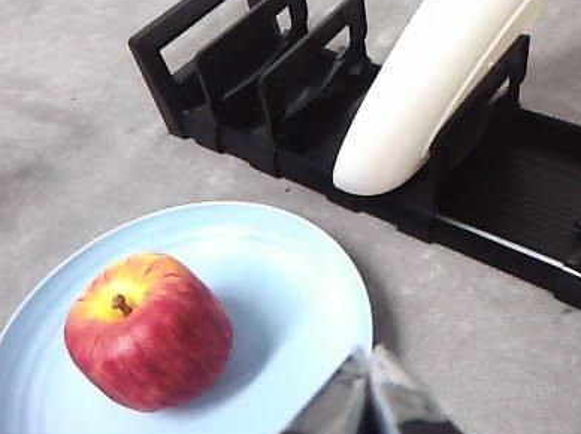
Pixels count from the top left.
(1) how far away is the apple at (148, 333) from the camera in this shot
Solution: 30.1 cm
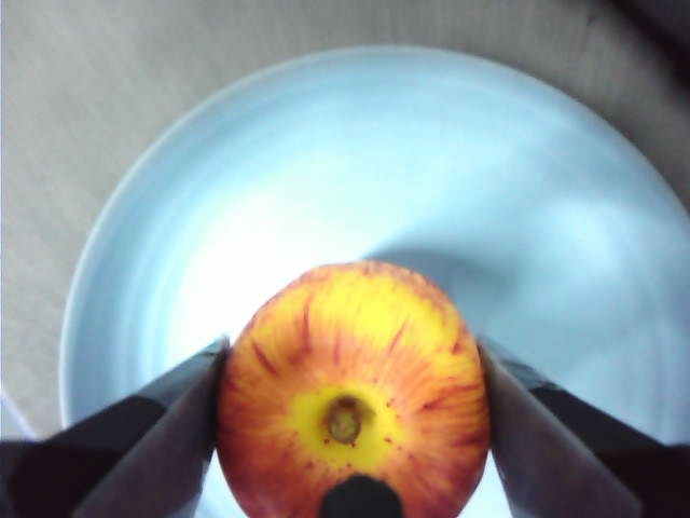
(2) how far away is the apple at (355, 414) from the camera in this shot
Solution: 9.7 cm
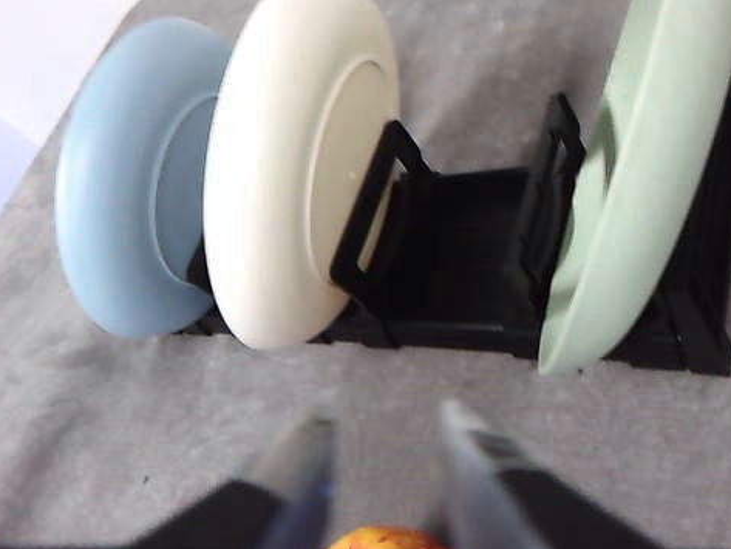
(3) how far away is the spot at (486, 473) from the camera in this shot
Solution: 9.7 cm
